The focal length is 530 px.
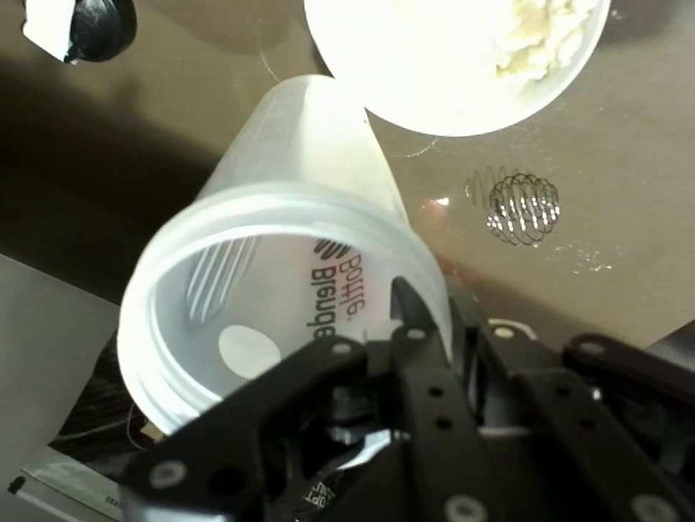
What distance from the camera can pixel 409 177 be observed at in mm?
478

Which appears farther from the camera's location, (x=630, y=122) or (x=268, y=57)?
(x=268, y=57)

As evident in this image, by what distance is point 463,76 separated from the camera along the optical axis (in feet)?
1.051

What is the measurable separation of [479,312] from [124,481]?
9.8cm

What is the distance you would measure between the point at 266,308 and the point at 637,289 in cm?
41.5

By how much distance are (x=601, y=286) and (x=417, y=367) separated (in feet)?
1.485

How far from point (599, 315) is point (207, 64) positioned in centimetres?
44.0

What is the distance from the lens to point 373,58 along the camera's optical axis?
1.089 feet

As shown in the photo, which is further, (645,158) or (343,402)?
(645,158)

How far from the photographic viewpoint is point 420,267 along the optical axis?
0.483ft

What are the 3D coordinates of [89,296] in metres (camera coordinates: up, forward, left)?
(-0.040, 0.594, 0.291)

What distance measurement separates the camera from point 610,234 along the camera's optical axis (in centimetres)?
45.7

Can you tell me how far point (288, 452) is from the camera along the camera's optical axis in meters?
0.103

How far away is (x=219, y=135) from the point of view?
0.510m

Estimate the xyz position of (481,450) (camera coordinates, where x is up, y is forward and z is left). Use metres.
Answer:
(-0.029, 0.083, -0.021)

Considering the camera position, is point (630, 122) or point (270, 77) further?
point (270, 77)

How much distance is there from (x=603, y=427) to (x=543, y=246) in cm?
42.4

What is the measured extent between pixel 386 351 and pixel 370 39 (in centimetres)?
25.1

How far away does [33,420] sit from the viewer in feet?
1.666

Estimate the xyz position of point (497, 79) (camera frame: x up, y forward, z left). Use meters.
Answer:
(0.107, 0.314, -0.088)

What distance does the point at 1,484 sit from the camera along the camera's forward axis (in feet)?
1.553

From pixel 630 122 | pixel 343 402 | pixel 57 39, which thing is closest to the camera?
pixel 343 402

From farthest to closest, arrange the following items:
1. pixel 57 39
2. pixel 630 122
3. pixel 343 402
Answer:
pixel 57 39 → pixel 630 122 → pixel 343 402
